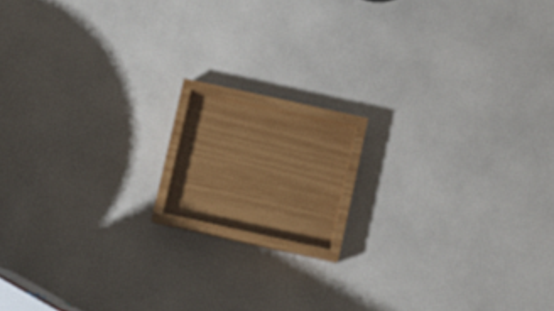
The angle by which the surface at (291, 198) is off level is 0°.
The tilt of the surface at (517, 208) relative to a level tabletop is 0°.
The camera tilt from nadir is 9°.
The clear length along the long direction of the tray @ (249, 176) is 9 cm.
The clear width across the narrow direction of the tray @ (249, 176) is 7 cm.
